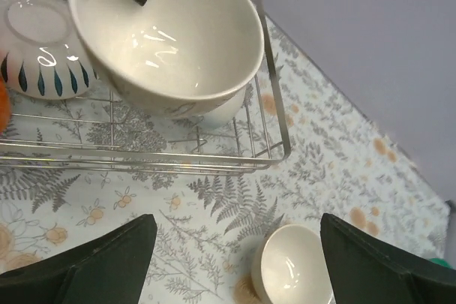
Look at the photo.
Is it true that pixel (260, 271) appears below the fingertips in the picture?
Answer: Yes.
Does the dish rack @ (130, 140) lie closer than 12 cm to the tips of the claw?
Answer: No.
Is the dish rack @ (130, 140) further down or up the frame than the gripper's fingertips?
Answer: Up.
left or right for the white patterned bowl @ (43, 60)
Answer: Left.
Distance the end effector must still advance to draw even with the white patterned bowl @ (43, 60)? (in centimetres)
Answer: 19.1 cm.
